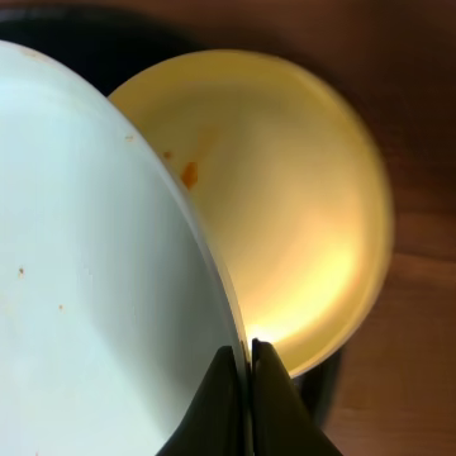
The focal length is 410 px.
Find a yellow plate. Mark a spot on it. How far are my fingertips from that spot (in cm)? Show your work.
Where the fingertips would meet: at (233, 377), depth ≈ 9.5 cm
Yellow plate: at (256, 133), depth ≈ 24.7 cm
Forward = object depth - fingertip depth = 24.7 - 9.5 = 15.2 cm
Right of the fingertips ≈ 1.3 cm
Down from the fingertips ≈ -9.1 cm
Distance = √(forward² + right² + down²) = √(15.2² + 1.3² + (-9.1)²) = 17.8 cm
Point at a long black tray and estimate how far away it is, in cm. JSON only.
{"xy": [104, 42], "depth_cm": 26.4}
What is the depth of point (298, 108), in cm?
24.1
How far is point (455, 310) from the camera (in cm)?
25.6
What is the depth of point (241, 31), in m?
0.272
